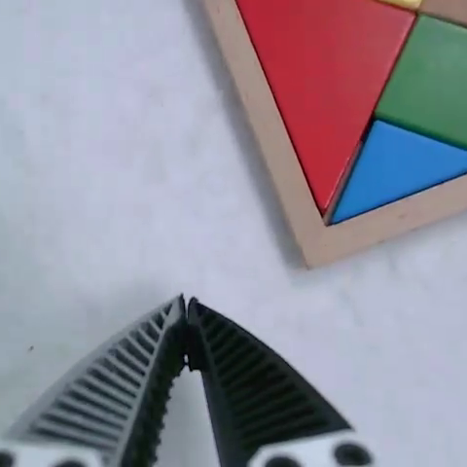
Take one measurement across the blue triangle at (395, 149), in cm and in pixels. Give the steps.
Physical span ≈ 2.3 cm
Edge pixels: (385, 123), (412, 194)
Span in the image = √((412 - 385)² + (194 - 123)²) = 76 px
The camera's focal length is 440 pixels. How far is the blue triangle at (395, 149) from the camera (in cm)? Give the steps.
Depth = focal length · physical span / span in the image = 440 · 2.3 / 76 = 13.3 cm
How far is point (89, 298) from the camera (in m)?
0.148
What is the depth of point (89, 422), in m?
0.087
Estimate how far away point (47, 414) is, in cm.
8.8
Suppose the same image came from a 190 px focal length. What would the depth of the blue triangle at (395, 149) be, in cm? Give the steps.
Depth = focal length · physical span / span in the image = 190 · 2.3 / 76 = 5.7 cm
